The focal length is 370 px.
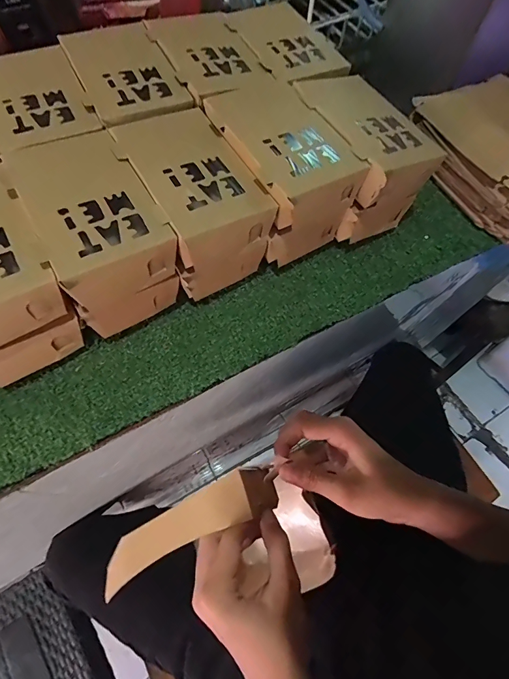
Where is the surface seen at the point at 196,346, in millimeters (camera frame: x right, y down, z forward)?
(-57, 7, 361)

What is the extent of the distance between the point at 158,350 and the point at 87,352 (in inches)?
2.70

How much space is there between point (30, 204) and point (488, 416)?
1.664 m

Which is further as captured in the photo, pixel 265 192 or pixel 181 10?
pixel 181 10

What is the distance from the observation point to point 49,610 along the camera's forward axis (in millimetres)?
733

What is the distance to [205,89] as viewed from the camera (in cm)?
36.3

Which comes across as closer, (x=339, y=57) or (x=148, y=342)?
(x=148, y=342)

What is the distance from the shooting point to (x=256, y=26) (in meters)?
0.429

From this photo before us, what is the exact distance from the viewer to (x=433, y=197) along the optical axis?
1.562 ft

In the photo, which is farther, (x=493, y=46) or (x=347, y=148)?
(x=493, y=46)

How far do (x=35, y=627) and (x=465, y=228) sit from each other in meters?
1.014

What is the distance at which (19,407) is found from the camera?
329mm

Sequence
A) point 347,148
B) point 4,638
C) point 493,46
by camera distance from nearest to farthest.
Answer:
point 347,148 < point 493,46 < point 4,638

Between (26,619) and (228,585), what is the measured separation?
72.5cm

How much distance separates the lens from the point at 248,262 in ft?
1.193

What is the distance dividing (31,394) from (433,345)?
1474mm

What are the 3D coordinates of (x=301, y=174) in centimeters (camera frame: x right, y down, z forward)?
(4.0, -14.1, 31.4)

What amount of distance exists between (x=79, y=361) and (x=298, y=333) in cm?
21.5

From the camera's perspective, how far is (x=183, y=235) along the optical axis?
0.286 meters

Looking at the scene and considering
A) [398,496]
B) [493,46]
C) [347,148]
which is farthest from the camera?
[493,46]

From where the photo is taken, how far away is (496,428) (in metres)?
1.394

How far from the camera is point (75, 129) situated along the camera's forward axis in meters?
0.335

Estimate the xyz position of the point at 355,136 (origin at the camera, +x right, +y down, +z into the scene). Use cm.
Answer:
(9.5, -18.9, 34.4)
